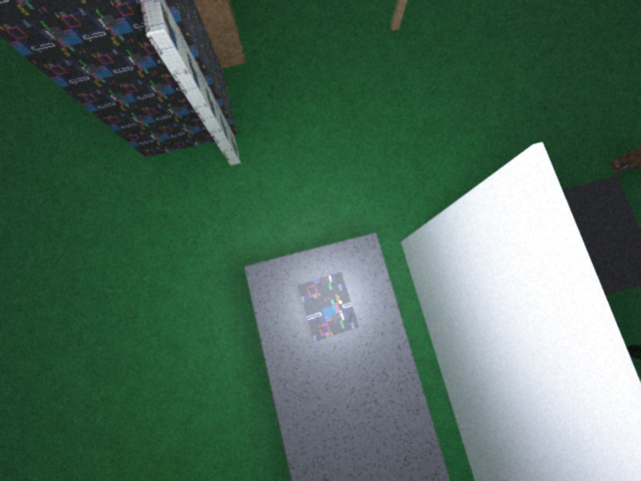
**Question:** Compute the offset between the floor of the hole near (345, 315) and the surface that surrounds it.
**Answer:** 0.4 cm

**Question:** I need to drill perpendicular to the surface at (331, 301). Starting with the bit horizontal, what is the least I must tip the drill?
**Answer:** 90 deg

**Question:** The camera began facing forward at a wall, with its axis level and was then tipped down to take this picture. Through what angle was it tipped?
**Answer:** 80 deg

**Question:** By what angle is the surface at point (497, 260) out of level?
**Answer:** 90 deg

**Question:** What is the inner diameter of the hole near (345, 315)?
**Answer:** 4.2 cm

